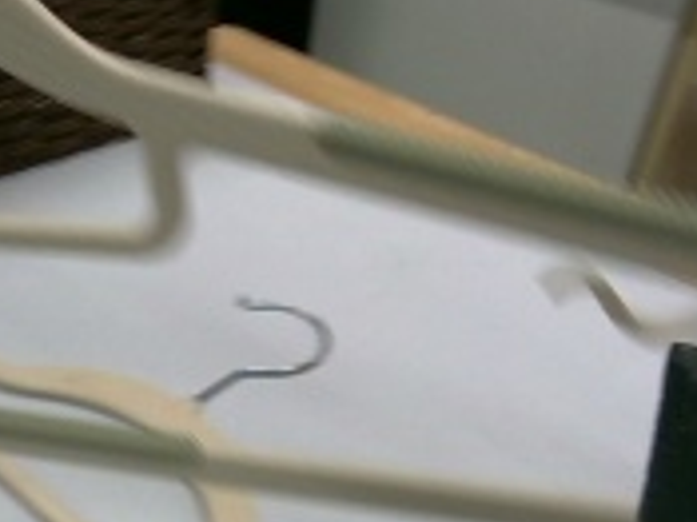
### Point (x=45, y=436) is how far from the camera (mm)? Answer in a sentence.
From where the picture was taken, point (x=45, y=436) is about 293 millimeters away.

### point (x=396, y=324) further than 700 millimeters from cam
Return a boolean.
false

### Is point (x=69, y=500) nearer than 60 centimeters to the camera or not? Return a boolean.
true

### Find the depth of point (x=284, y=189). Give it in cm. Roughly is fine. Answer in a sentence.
Measured from the camera, point (x=284, y=189) is 48 centimeters away.

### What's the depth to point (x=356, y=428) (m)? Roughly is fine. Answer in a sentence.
Point (x=356, y=428) appears at a camera distance of 0.33 meters.

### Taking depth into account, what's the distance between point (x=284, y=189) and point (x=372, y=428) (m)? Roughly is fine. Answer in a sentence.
As the crow flies, point (x=284, y=189) to point (x=372, y=428) is 0.18 meters.

